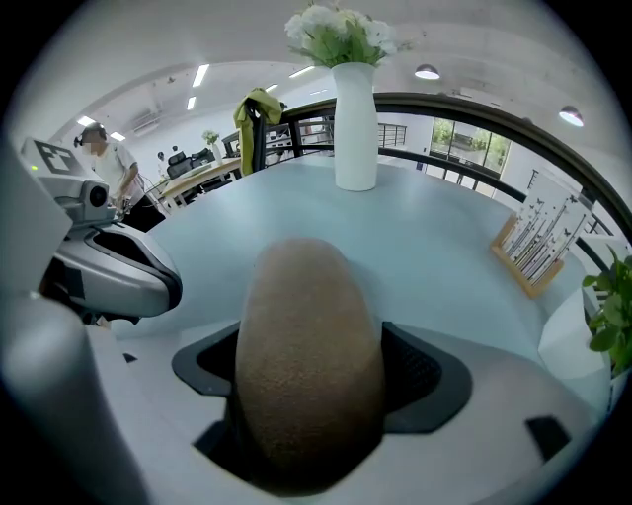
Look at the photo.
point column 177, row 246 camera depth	228 mm
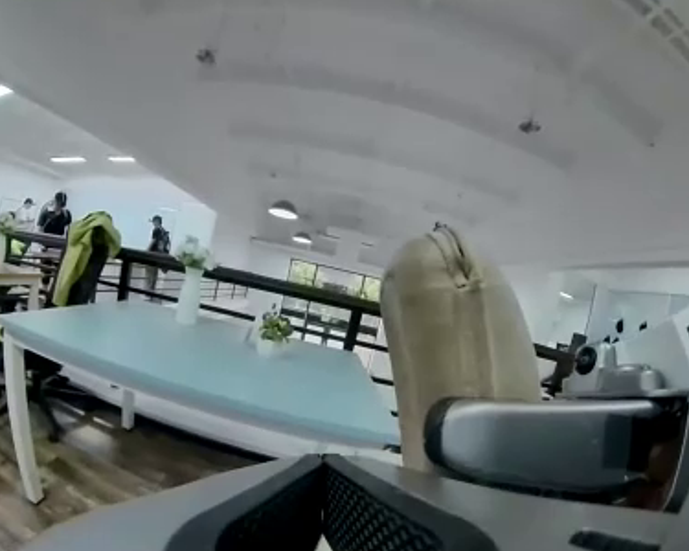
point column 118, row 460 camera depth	891 mm
